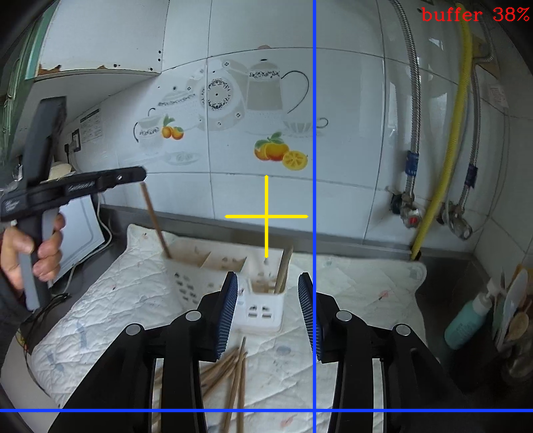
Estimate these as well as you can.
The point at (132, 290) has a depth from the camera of 386 millimeters.
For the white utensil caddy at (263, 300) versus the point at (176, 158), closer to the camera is the white utensil caddy at (263, 300).
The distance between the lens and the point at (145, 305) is 354 millimeters.
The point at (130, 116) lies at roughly 388 millimeters from the camera.
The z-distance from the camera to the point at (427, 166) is 279 millimeters.
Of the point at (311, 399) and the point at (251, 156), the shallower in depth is the point at (311, 399).
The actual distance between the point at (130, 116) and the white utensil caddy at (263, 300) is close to 533 millimeters.
